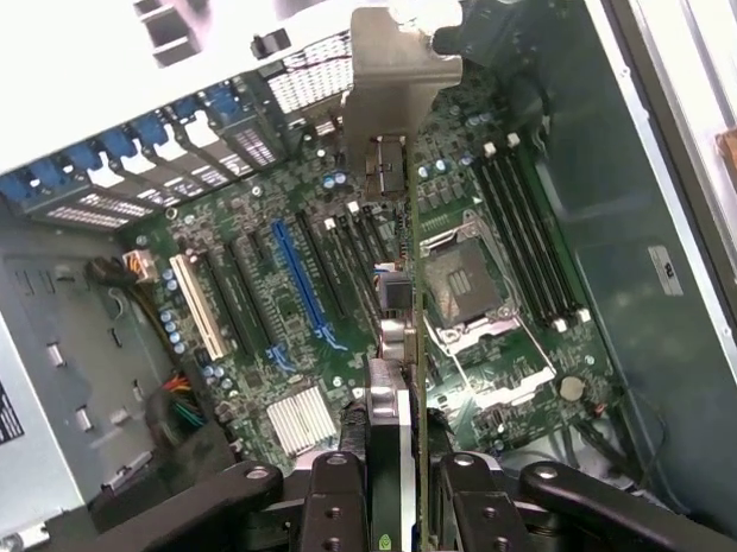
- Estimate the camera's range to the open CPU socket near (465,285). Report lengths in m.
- 0.373 metres
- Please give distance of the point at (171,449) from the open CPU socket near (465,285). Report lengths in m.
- 0.240 metres
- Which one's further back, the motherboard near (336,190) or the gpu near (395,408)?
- the motherboard
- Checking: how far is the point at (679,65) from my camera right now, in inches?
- 15.6 inches
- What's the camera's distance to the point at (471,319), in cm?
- 37.1 centimetres
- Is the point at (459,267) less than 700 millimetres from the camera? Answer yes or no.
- yes
